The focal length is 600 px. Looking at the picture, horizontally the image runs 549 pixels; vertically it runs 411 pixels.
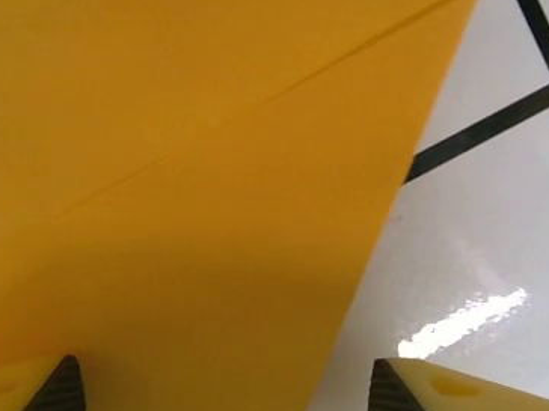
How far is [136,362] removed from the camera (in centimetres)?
10.6

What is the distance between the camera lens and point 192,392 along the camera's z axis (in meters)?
0.108

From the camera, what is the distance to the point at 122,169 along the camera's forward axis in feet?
0.327

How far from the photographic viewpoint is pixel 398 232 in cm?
11.3

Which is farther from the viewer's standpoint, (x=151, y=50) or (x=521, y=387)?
(x=521, y=387)

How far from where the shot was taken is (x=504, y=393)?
8.1 cm

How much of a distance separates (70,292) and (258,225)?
0.035 m

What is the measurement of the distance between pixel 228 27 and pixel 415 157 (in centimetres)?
4.1

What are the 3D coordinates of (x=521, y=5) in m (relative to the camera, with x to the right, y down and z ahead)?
(0.045, -0.037, 0.112)

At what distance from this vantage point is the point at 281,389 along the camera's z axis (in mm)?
108

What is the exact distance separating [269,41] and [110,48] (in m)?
0.027

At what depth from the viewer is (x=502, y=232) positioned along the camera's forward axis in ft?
0.382

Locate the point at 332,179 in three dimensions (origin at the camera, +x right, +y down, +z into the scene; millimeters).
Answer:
(10, -5, 106)

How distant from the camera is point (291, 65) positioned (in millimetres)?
103

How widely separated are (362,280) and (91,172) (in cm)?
5.3

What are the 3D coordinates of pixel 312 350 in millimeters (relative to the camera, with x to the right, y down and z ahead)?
(7, 25, 108)

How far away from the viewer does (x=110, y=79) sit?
97 millimetres

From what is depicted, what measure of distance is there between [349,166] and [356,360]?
3.7cm

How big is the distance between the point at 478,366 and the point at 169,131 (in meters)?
0.073
